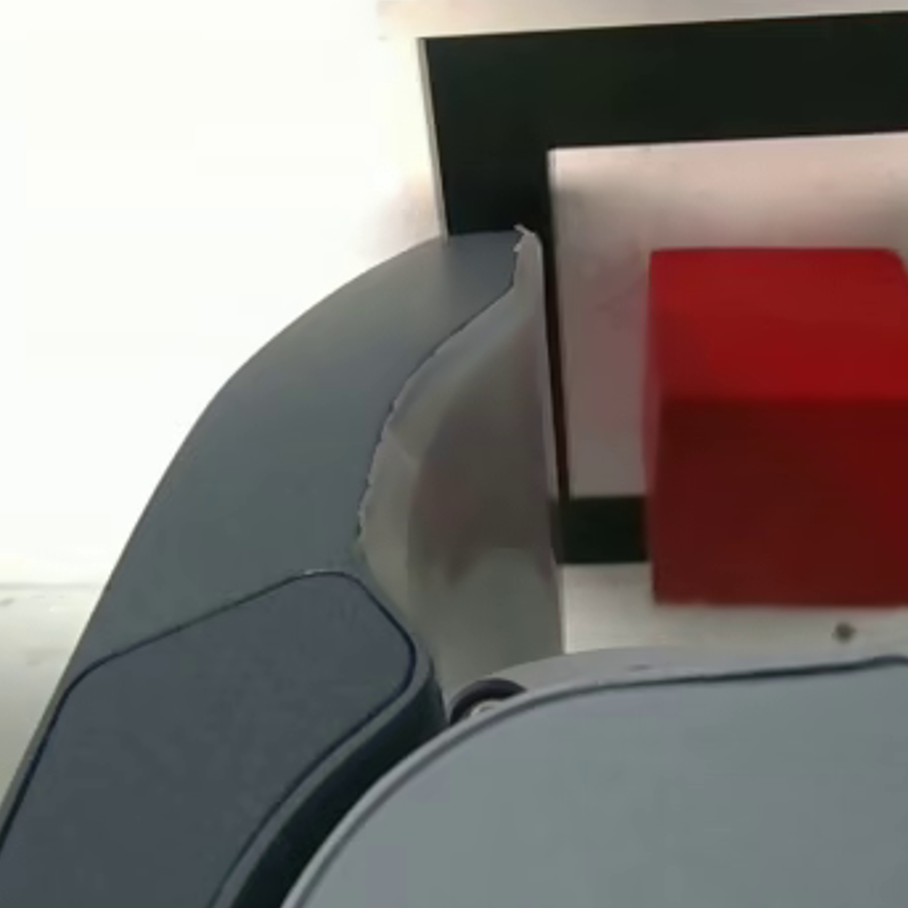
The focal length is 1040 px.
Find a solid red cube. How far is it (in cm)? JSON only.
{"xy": [803, 374], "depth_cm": 13.8}
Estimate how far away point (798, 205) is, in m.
0.162
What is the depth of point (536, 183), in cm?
16.2
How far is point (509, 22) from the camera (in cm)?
14.9
